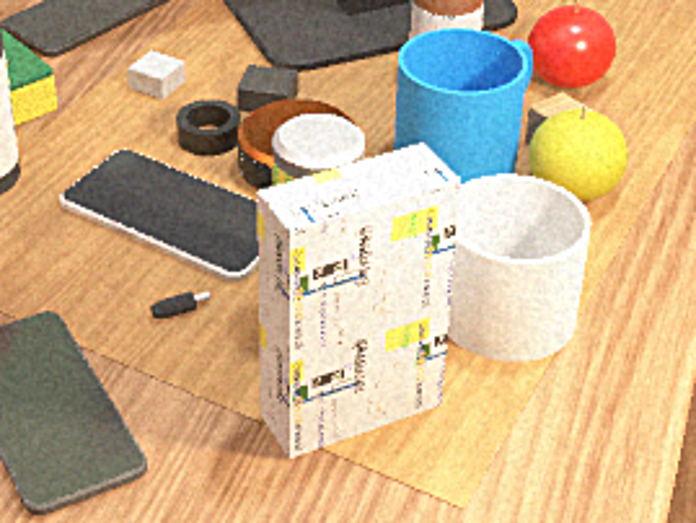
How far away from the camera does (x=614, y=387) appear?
0.849 metres

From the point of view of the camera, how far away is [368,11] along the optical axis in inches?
45.80

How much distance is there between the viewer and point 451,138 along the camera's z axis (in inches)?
37.54

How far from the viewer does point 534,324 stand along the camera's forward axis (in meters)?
0.844

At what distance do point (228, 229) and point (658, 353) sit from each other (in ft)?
0.919

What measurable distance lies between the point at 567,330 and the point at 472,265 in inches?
3.19

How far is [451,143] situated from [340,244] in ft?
0.866

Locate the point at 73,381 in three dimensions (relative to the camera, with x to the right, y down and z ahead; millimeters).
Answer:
(-161, 71, 821)

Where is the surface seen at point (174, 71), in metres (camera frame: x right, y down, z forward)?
(-0.133, -0.147, 1.071)

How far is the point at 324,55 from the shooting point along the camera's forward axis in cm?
110.8

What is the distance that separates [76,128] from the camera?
103.9cm

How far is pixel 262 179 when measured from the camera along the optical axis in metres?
0.967

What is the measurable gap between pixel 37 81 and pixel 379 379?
0.400 meters

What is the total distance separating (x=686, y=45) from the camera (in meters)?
1.149
